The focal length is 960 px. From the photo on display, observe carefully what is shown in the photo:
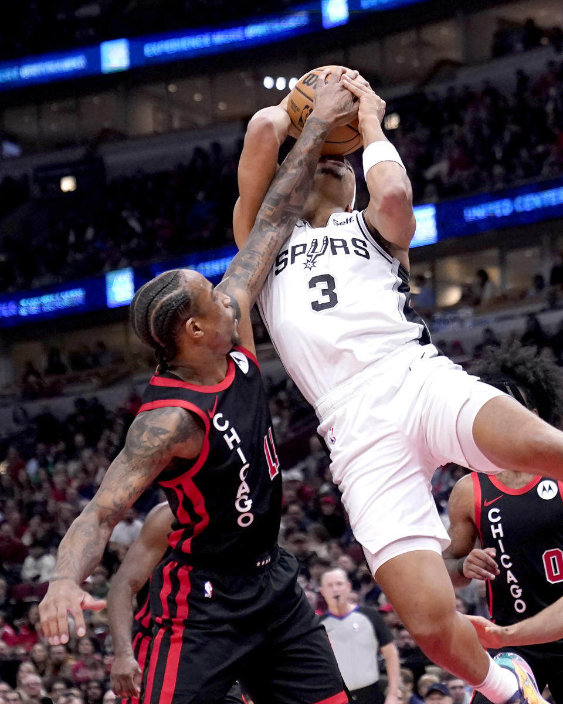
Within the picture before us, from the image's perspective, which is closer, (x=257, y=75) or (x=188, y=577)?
(x=188, y=577)

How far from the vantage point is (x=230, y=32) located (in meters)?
23.0

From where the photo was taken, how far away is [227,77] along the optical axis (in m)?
24.7

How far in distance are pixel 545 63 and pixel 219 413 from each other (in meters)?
18.4

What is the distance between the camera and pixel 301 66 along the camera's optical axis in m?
23.8

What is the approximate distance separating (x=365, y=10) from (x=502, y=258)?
6.97 m

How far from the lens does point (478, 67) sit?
68.5ft

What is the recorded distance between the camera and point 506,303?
17359mm

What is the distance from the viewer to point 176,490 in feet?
12.0

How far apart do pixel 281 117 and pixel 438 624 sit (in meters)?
2.37

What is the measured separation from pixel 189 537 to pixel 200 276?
3.32ft

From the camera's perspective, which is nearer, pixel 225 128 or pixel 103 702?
pixel 103 702

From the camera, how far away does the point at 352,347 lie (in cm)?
383

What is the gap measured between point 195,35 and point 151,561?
68.7 ft

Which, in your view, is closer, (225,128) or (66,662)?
(66,662)

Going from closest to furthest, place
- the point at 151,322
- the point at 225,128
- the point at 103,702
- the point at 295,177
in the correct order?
the point at 151,322, the point at 295,177, the point at 103,702, the point at 225,128

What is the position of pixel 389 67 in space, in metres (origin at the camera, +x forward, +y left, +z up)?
(23.39, -2.65, 6.97)

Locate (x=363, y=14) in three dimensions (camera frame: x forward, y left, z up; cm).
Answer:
(2264, -194, 798)

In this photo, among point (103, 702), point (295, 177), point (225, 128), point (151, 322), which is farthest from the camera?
point (225, 128)

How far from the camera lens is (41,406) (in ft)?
66.5

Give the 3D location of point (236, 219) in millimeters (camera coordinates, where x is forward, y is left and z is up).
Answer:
(4508, 212, 624)

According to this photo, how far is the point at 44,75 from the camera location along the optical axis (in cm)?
2416

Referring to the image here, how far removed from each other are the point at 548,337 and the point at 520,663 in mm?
11499
